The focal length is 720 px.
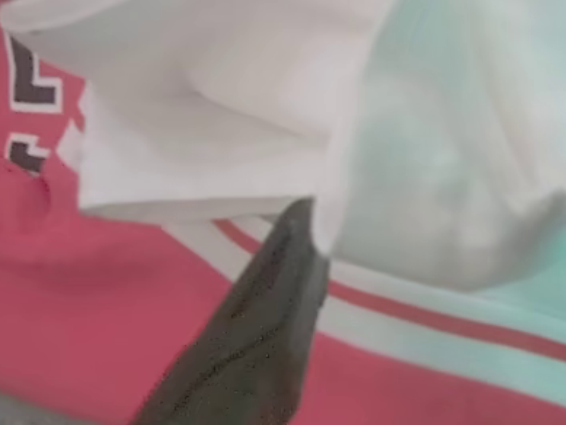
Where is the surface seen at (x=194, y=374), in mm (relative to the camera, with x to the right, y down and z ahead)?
(-9, 17, 83)

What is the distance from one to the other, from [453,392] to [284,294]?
0.184 feet

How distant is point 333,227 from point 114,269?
8.2 cm

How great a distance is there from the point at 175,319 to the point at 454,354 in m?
0.068

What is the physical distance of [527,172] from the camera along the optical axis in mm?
110

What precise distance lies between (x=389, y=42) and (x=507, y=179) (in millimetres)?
28

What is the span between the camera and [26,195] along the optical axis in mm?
184

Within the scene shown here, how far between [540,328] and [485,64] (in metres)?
0.047

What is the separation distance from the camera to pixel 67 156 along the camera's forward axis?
18.0cm

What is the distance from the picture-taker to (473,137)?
107 millimetres

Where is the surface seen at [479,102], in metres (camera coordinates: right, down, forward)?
(0.030, -0.017, 0.108)

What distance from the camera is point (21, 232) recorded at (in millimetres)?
183

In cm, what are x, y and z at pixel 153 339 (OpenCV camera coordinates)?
(-2.8, 2.8, 17.4)

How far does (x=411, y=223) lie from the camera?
0.108 metres

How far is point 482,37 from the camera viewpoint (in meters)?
0.111

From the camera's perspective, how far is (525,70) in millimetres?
109

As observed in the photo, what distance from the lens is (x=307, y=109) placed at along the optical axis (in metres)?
0.134
